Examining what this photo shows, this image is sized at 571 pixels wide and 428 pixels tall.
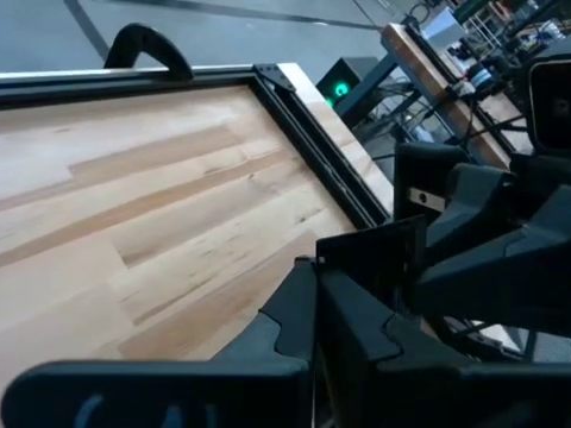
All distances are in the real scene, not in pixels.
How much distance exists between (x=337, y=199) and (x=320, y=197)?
0.033 metres

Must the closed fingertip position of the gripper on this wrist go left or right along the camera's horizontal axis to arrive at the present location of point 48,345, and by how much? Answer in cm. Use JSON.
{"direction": "left", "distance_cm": 18.1}

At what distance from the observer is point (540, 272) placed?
0.460 ft

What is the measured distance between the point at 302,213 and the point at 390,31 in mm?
1204

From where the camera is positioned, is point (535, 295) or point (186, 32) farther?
point (186, 32)

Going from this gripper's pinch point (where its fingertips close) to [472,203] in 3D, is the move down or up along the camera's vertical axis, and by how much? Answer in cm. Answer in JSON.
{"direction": "up", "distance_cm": 2.5}

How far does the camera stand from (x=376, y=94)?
5.789ft

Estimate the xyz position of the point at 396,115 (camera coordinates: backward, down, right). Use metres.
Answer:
(-2.543, -0.646, 0.732)

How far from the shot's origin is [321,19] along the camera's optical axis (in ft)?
11.674

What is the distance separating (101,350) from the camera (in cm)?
29.2

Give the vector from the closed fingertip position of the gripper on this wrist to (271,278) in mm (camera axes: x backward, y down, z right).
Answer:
(-323, 53, -25)

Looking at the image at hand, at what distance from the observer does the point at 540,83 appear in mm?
173

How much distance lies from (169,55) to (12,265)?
306 millimetres

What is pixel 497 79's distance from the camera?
49.96 inches

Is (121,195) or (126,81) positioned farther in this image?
(126,81)

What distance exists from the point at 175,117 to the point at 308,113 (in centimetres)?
24.4

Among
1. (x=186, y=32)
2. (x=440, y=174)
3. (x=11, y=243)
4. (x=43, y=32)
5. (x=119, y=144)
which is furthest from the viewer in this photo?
(x=186, y=32)

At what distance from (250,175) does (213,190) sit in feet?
0.228

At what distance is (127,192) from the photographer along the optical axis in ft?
1.245

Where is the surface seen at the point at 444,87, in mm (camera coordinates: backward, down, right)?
(-1401, -460, 577)

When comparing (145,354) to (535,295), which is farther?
(145,354)

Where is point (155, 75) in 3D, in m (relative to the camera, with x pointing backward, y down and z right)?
(-0.473, -0.170, -0.160)

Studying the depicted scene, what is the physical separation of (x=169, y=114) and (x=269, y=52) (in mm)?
2359

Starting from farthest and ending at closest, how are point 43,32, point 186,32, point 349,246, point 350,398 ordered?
point 186,32
point 43,32
point 349,246
point 350,398

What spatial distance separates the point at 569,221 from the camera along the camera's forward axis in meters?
0.139

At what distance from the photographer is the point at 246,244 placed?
43.6 cm

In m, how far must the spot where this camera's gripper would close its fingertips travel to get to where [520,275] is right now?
0.081
